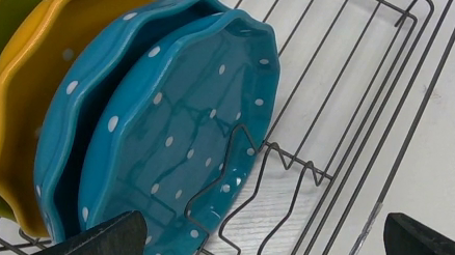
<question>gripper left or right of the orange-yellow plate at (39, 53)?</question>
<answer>right</answer>
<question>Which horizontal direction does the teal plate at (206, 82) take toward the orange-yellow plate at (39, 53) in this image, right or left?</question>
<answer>left</answer>
